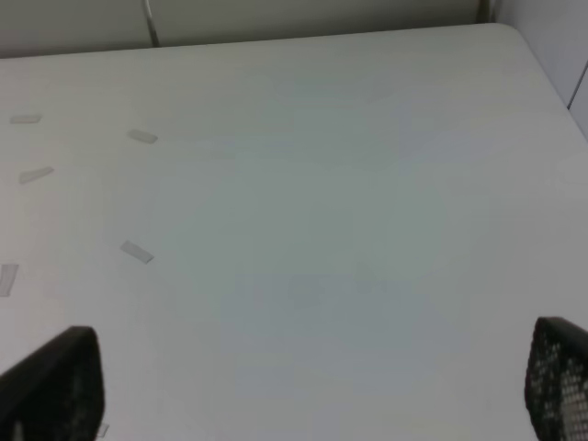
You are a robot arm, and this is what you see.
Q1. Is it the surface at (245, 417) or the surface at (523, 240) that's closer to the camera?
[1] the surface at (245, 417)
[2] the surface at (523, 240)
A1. 1

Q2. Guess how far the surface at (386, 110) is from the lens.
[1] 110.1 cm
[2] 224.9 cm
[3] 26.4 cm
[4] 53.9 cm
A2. 4

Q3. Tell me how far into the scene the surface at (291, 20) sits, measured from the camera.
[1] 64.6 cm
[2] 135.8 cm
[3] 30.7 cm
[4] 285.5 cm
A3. 1

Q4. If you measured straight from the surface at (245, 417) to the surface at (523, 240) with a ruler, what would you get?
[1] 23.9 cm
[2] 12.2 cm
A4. 1

